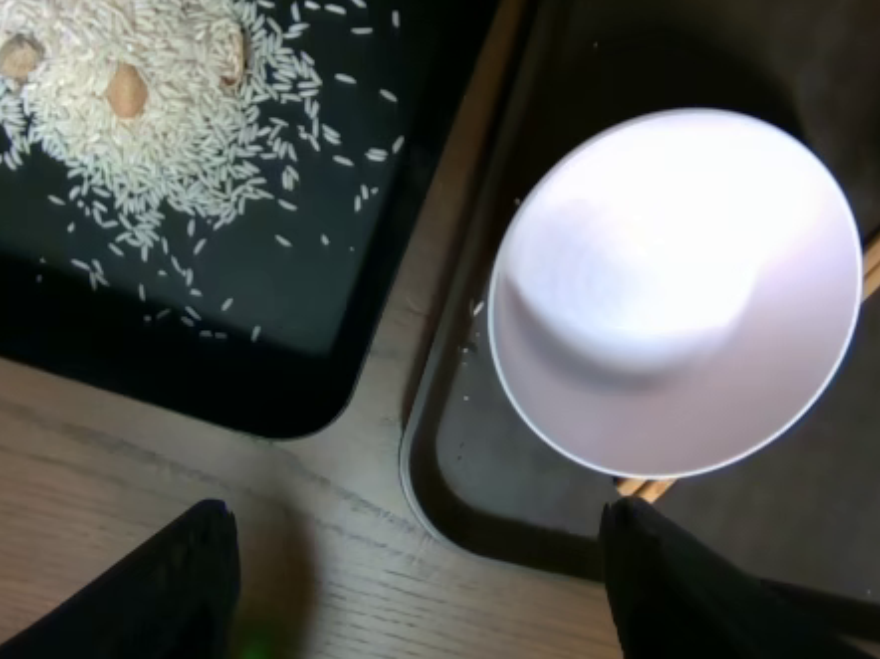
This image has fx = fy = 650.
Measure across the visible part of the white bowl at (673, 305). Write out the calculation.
Real span ≈ 12.1 cm
Edge pixels: (674, 112), (674, 476)
Span in pixels = 476 - 112 = 364 px
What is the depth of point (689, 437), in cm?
22.9
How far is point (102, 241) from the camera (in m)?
0.234
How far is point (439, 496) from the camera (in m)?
0.268
